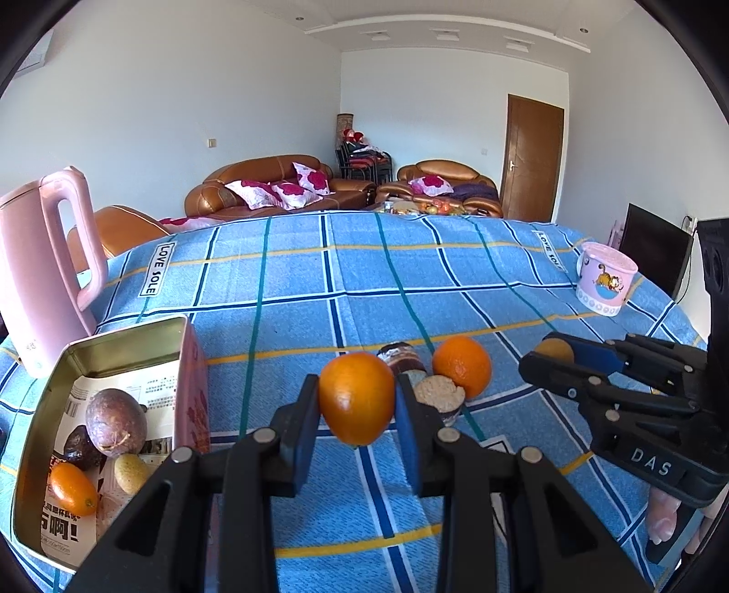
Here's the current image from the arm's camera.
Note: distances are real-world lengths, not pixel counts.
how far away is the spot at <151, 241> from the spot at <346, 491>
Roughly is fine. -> The distance is about 42 cm.
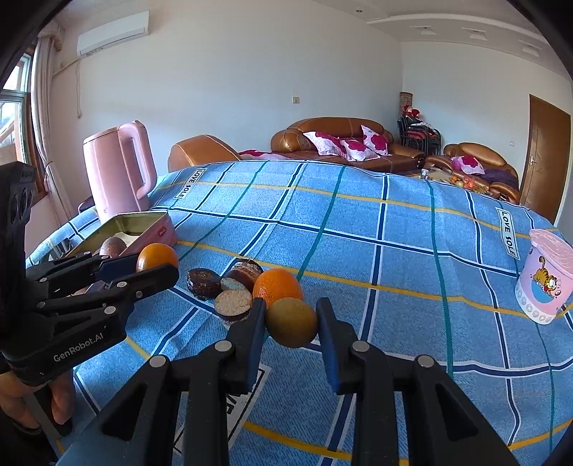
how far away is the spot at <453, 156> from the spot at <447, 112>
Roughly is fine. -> The distance is about 96 cm.
